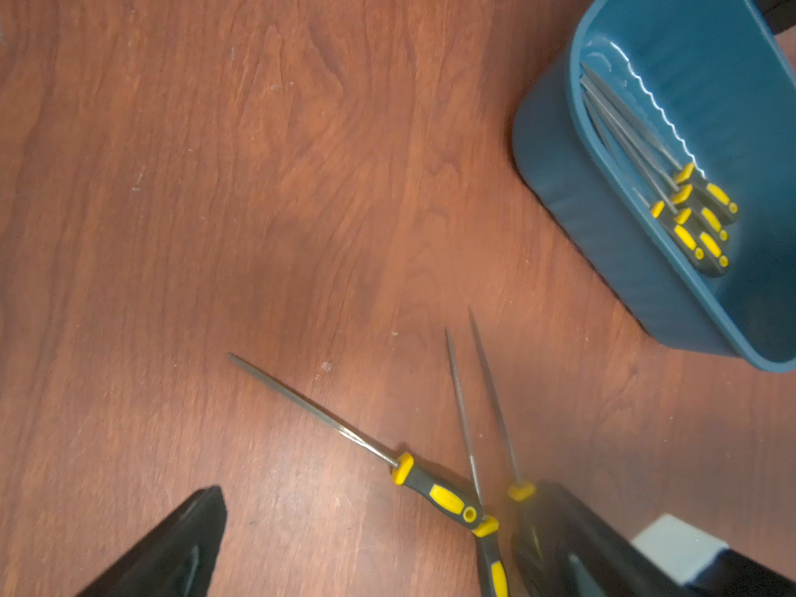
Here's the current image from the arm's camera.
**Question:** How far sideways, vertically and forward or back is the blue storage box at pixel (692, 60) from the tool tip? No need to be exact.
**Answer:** Right by 0.22 metres / up by 0.13 metres / forward by 0.23 metres.

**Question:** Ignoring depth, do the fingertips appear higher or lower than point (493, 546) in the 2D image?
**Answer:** Higher.

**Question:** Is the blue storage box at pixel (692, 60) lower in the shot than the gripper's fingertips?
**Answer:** No.

